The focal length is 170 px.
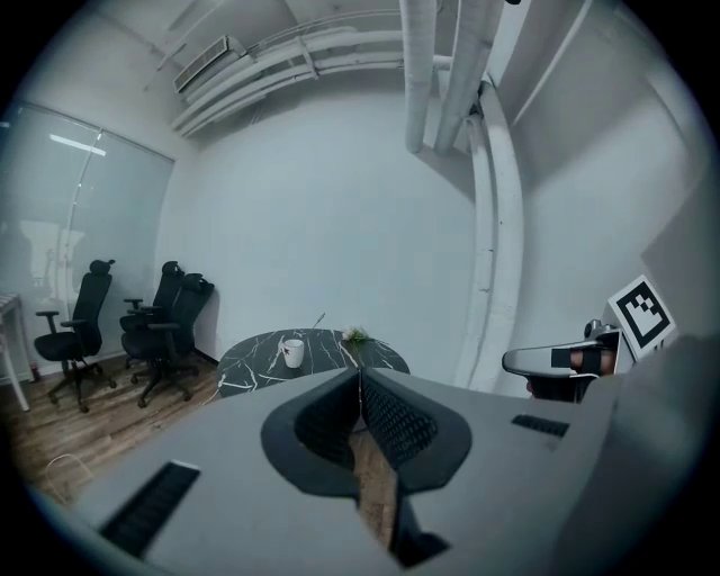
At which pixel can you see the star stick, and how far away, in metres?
[317, 322], 1.169 metres

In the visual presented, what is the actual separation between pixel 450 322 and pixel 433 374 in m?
0.373

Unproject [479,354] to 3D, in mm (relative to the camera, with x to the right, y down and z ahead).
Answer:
(475, 274, 567)

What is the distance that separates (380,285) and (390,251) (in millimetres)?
226

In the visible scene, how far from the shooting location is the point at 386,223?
1.066 meters

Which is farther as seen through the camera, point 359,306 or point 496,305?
point 359,306

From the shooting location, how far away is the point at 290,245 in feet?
3.936

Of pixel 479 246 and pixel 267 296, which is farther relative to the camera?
pixel 267 296

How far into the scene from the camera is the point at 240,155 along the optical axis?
1.322m

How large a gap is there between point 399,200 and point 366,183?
0.880 ft

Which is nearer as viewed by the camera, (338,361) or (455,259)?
(338,361)

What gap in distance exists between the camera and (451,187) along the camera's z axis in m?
0.977

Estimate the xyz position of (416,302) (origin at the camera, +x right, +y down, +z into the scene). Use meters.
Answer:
(0.360, 0.102, 1.041)

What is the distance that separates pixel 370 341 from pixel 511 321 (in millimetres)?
740

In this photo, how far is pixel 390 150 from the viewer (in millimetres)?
1044

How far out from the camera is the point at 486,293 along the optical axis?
60.0 centimetres

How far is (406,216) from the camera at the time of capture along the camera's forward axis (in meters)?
1.041

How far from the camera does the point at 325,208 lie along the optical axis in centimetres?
114.2
